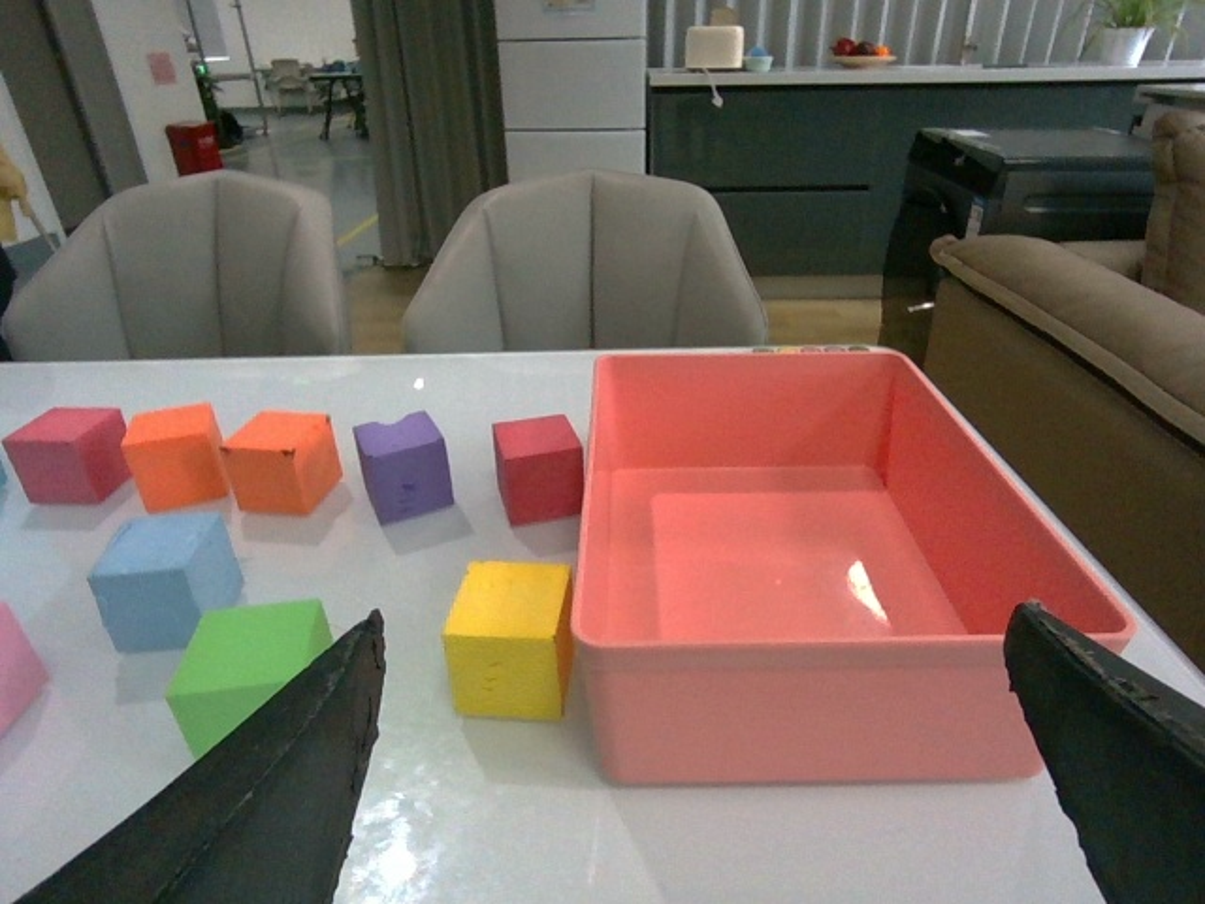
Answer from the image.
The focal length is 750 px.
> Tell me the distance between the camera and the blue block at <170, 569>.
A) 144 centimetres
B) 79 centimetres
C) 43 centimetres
C
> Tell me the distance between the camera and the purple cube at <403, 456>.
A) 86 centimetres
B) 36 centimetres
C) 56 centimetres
C
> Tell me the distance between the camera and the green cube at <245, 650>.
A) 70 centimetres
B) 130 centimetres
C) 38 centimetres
C
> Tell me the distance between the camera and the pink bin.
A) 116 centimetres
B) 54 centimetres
B
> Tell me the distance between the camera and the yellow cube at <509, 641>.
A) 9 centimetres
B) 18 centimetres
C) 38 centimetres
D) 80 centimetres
C
